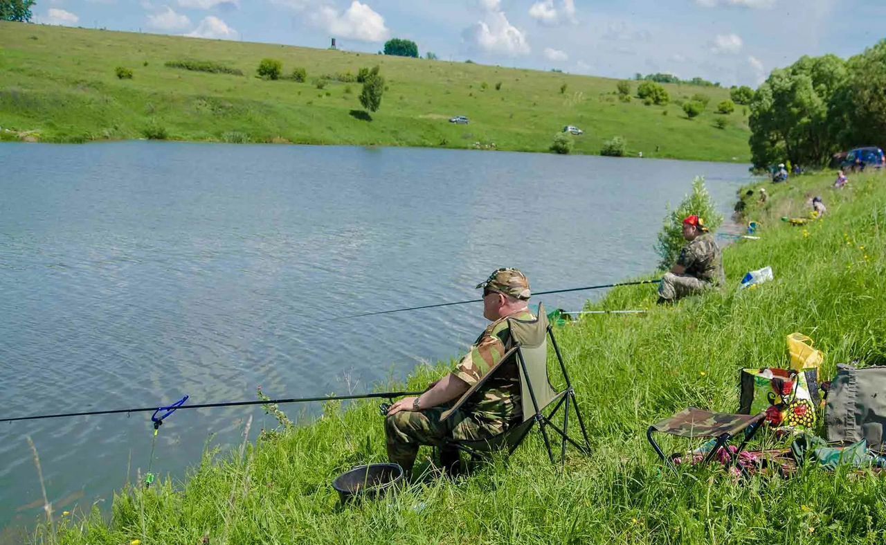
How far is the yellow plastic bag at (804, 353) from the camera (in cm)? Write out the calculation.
Endpoints: (798, 332), (798, 370)
Actual span ≈ 25.8 cm
Apparent span = 370 − 332 = 38 px
Focal length ≈ 760 px
Distance from the camera = focal length × actual span ÷ apparent span = 760 × 25.8 ÷ 38 = 516.0 cm
